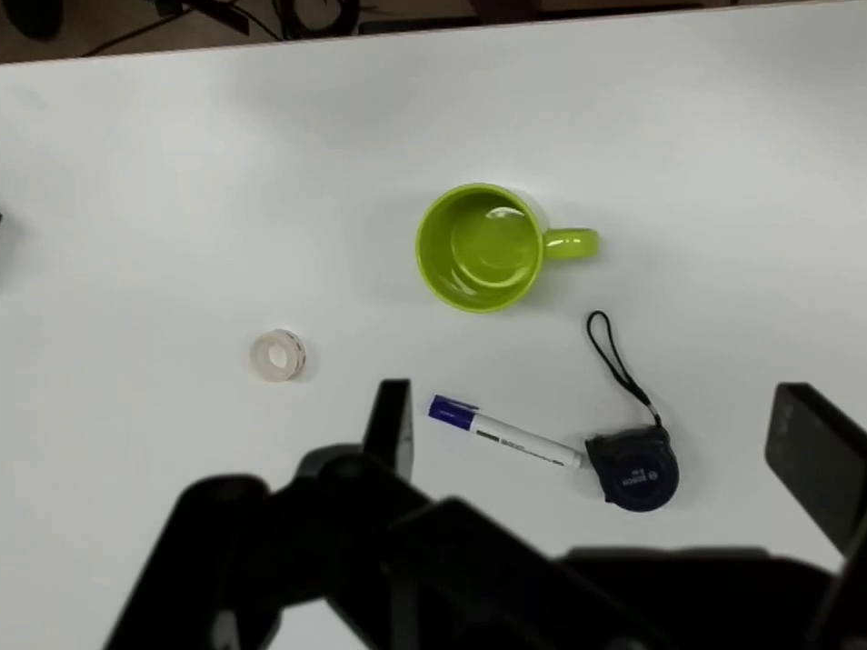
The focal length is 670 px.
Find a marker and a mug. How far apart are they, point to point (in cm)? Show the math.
Marker: pixel (452, 412), depth: about 55.0 cm
Mug: pixel (488, 242), depth: about 52.9 cm
Offset in the image plane: about 14.1 cm
Depth offset = 55.0 - 52.9 = 2.1 cm
Straight-line distance = sqrt(offset in the image plane^2 + depth offset^2) = sqrt(14.1^2 + 2.1^2) = 14.3 cm
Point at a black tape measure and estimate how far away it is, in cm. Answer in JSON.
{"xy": [633, 457], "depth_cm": 51.9}
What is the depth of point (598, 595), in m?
0.08
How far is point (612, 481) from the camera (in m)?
0.52
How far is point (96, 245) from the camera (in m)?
0.59
